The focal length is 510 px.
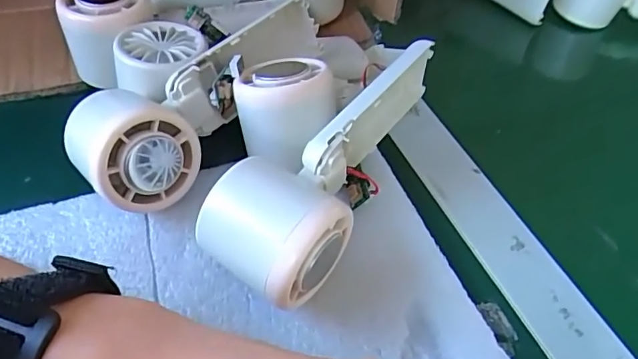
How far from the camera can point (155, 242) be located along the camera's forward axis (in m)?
0.27

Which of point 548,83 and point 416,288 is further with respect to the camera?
point 548,83

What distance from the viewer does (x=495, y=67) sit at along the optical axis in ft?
1.60

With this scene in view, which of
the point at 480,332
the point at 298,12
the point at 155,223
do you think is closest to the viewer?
the point at 480,332

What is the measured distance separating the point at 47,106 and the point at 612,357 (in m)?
0.37

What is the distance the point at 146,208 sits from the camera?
0.27m

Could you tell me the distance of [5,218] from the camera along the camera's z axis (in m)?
0.27

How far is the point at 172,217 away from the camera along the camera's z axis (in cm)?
27.7

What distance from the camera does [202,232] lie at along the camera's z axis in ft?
0.78

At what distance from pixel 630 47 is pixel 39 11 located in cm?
52.5

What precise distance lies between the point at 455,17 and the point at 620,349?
0.35m

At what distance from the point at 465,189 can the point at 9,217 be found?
264 millimetres

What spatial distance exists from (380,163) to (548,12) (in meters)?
0.27

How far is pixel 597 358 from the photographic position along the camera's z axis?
0.25 meters

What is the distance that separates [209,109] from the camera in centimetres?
29.0

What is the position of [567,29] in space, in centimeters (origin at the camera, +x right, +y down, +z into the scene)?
(23.1, -13.9, 47.8)

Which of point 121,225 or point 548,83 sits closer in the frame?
point 121,225

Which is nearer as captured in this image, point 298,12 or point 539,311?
point 539,311

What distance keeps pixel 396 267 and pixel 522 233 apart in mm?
87

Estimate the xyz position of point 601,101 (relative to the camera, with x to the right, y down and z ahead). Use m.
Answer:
(0.268, -0.074, 0.488)

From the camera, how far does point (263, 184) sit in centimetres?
23.9

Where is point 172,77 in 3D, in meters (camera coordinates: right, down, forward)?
(-0.081, -0.056, 0.284)

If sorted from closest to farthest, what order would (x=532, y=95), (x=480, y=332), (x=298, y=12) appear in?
(x=480, y=332)
(x=298, y=12)
(x=532, y=95)
